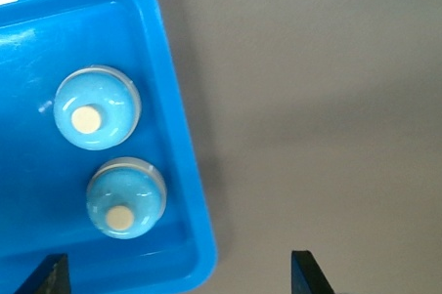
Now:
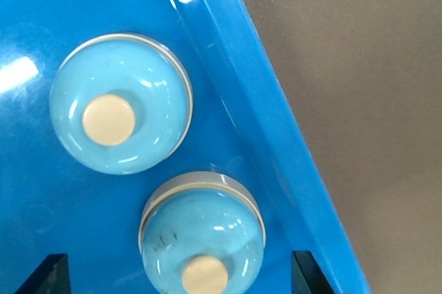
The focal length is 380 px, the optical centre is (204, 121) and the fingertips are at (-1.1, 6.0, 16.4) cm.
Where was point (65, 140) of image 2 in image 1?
[58, 123]
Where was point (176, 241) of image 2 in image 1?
[108, 195]
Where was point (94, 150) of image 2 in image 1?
[74, 133]
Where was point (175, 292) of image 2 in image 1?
[101, 223]
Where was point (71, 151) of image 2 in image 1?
[61, 130]
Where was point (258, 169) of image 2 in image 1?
[170, 166]
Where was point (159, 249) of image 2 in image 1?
[97, 197]
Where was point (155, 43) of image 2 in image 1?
[124, 78]
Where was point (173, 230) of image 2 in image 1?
[108, 188]
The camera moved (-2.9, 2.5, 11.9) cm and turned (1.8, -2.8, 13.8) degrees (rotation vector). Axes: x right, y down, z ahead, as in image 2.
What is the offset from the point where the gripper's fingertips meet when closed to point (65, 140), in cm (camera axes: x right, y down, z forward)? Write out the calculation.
In image 1: (58, 123)
Lens distortion: small
Without the rotation = (58, 123) rotated by (-1.8, 2.8, -13.8) degrees = (84, 167)
Parallax in y = 167 - 140 = 27 px
Pixels from centre = 167 - 121 = 46 px
Depth = (focal length · move down - pixels from centre · move ahead) / parallax = (380 · 2.5 - 46 · 11.9) / 27 = (950 - 547.4) / 27 = 402.6 / 27 = 14.9 cm
Right of the camera = (x - centre x) · depth / focal length = (65 - 204) · 14.9 / 380 = -5.5 cm
Down from the camera = (y - centre y) · depth / focal length = (140 - 121) · 14.9 / 380 = 0.7 cm
From the fingertips = (right, down, depth) - fingertips = (-5.5, 0.7, 14.9) - (-1.1, 6.0, 16.4) = (-4.4, -5.3, -1.5) cm
Between the fingers? no
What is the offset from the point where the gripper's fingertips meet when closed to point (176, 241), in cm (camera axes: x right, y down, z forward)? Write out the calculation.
In image 1: (108, 195)
Lens distortion: small
Without the rotation = (108, 195) rotated by (-1.8, 2.8, -13.8) degrees = (148, 225)
Parallax in x = 148 - 176 = -28 px
Pixels from centre = 148 - 204 = -56 px
Depth = (focal length · move right - pixels from centre · move ahead) / parallax = (380 · (-2.9) - (-56) · 11.9) / (-28) = (-1102 - (-666.4)) / (-28) = -435.6 / (-28) = 15.6 cm
Right of the camera = (x - centre x) · depth / focal length = (176 - 204) · 15.6 / 380 = -1.1 cm
Down from the camera = (y - centre y) · depth / focal length = (241 - 121) · 15.6 / 380 = 4.9 cm
From the fingertips = (right, down, depth) - fingertips = (-1.1, 4.9, 15.6) - (-1.1, 6.0, 16.4) = (0.0, -1.1, -0.8) cm
Between the fingers? maybe
